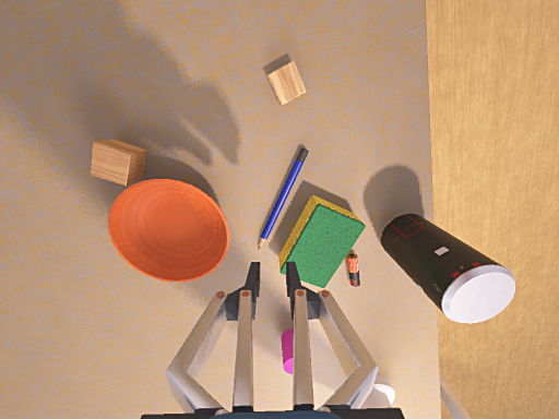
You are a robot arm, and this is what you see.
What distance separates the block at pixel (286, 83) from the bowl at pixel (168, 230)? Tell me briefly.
~21.9 cm
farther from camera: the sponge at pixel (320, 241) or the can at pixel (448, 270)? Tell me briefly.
The sponge, by depth.
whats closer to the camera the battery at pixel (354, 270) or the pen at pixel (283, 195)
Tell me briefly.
That would be the pen.
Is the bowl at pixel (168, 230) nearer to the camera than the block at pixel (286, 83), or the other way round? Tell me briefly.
The block sits closer.
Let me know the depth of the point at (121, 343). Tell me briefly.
Roughly 35.0 cm from the viewpoint.
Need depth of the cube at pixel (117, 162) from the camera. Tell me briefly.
21.7 cm from the camera.
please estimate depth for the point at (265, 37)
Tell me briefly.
Close to 21.5 cm.
